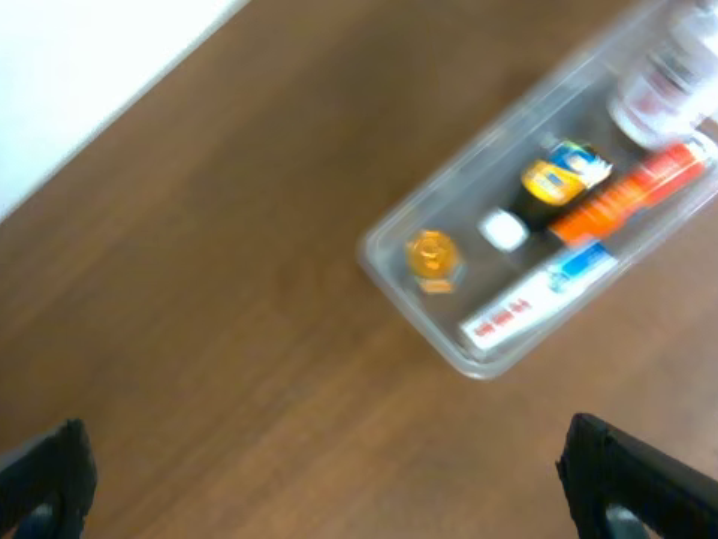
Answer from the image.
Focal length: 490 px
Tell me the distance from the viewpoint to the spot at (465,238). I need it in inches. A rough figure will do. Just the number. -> 18
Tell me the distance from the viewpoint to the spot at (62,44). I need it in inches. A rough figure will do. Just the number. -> 19
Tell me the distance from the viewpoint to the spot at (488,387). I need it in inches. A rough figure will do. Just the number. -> 16
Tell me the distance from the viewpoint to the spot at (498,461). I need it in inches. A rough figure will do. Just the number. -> 15
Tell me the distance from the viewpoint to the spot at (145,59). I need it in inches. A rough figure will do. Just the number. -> 22
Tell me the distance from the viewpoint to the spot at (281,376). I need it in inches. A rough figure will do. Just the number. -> 17
